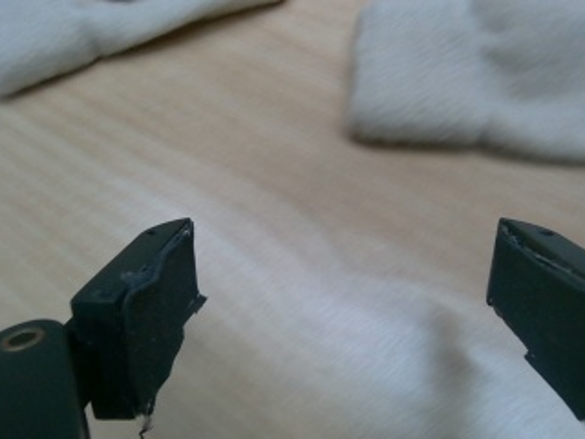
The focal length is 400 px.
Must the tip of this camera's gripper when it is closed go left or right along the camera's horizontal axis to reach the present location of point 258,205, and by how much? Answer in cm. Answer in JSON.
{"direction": "left", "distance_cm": 2.6}

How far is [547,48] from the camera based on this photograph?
156mm

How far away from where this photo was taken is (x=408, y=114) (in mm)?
153

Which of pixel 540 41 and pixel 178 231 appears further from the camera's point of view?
pixel 540 41

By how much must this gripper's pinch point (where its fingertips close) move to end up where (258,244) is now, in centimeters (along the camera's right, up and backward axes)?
(-2.5, 0.0, -3.2)

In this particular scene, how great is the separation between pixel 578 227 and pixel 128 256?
0.147 m

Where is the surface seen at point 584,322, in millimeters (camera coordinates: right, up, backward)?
(50, -18, -65)

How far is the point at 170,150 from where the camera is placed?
16.9 cm

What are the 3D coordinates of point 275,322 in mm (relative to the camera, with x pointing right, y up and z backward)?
(-6, -34, -129)

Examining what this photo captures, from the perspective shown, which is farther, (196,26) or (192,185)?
(196,26)

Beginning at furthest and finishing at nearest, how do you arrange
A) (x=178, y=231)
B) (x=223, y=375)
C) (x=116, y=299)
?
(x=223, y=375) > (x=178, y=231) > (x=116, y=299)

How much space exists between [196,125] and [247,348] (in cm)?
9.9

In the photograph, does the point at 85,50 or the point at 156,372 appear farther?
the point at 85,50

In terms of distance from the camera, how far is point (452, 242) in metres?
0.138

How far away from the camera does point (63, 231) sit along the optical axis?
0.505 feet

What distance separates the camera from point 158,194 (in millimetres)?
158

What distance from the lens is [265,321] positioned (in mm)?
130

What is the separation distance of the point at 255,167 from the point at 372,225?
53 mm

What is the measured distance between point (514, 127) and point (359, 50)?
7.0 cm

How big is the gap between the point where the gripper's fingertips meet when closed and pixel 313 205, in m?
0.040

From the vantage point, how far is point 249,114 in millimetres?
175

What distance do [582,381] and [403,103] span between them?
115 mm

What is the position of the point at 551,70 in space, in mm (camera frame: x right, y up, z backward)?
(106, 61, -157)

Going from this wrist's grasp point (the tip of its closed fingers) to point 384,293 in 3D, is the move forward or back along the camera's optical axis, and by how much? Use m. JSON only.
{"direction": "forward", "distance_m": 0.019}

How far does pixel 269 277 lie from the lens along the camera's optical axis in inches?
5.41

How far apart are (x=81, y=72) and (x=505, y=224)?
0.203 meters

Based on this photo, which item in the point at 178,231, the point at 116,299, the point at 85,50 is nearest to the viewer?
the point at 116,299
